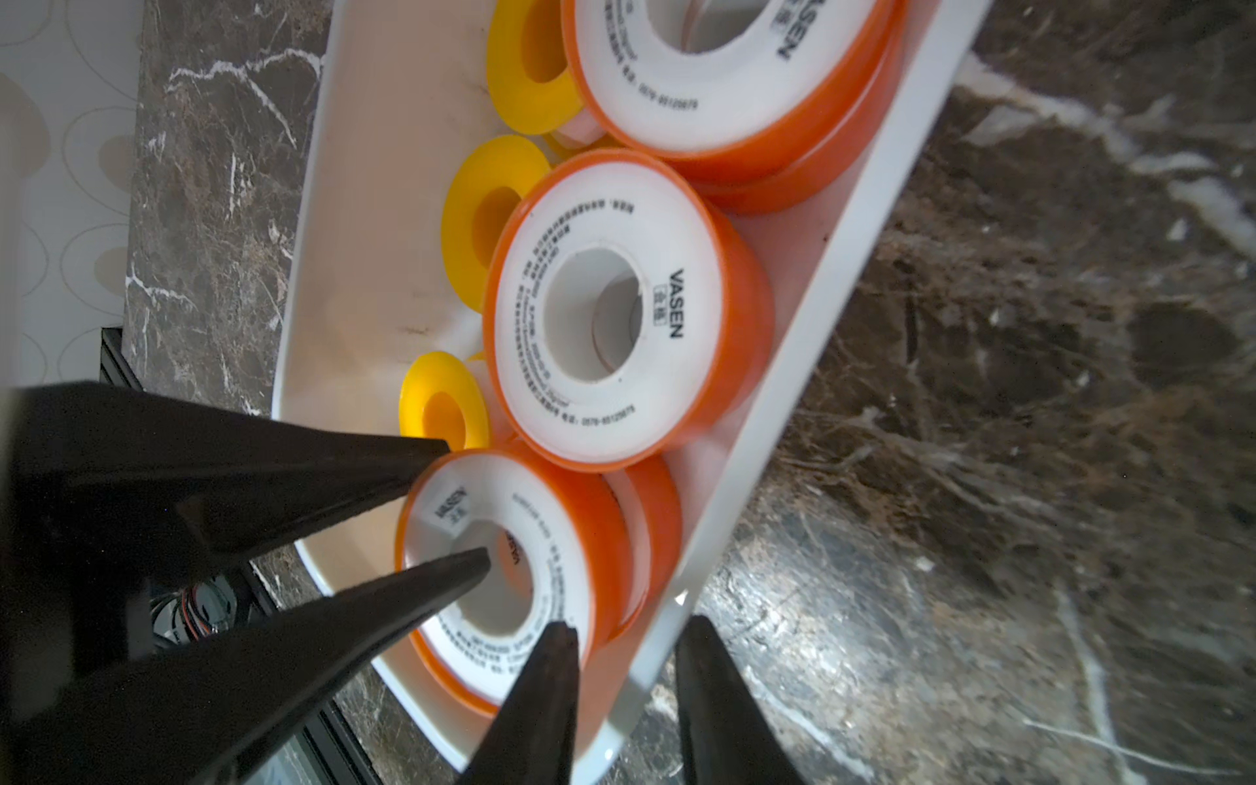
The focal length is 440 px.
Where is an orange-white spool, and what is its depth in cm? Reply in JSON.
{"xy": [734, 110], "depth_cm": 9.1}
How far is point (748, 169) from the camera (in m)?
0.100
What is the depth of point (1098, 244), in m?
0.101
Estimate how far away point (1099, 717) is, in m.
0.105
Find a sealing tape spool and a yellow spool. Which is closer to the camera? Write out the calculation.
Sealing tape spool: at (577, 374), depth ≈ 11.3 cm
Yellow spool: at (499, 173), depth ≈ 15.4 cm
Depths: 11.3 < 15.4
Closer: sealing tape spool
